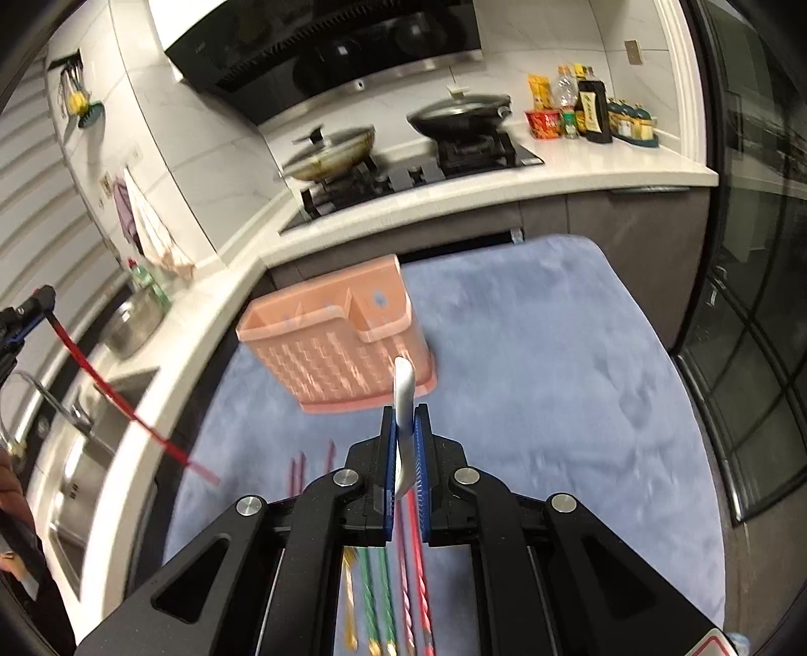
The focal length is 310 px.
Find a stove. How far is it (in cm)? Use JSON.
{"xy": [500, 149], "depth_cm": 74.7}
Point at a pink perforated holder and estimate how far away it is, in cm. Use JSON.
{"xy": [332, 335], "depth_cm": 29.3}
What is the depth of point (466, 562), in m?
0.22
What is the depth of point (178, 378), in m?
0.47
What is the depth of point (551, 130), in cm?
78.8
